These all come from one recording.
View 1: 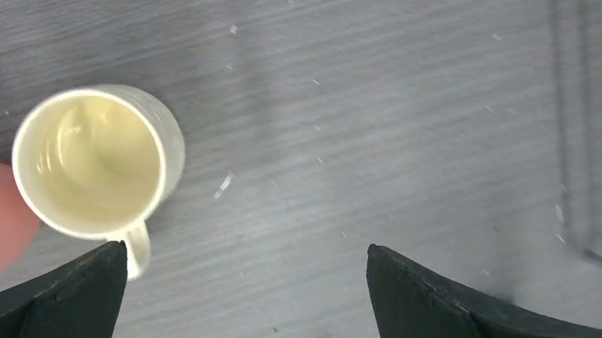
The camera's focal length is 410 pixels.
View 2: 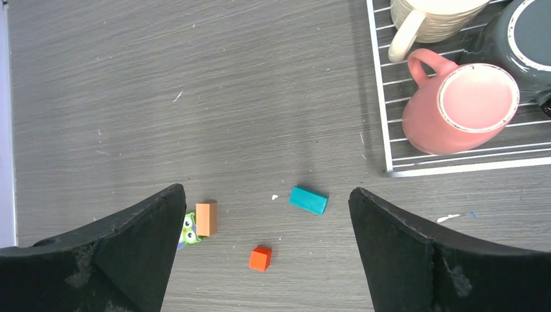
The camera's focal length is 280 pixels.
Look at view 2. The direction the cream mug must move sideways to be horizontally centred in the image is left.
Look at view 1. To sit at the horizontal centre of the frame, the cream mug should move right.
